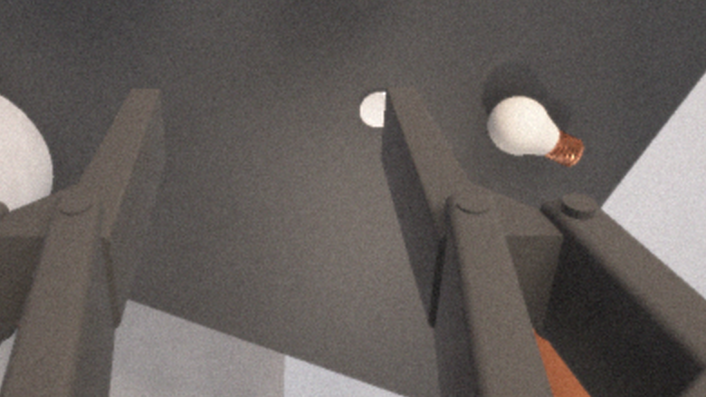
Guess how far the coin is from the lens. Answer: The coin sits about 0.32 m away.
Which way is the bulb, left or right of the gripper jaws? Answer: Right.
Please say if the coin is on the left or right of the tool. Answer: Should be right.
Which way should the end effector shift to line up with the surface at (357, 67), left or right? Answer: Easy: right.
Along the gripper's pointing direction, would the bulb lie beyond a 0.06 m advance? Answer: Yes
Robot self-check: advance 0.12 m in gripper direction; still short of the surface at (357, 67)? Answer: Yes
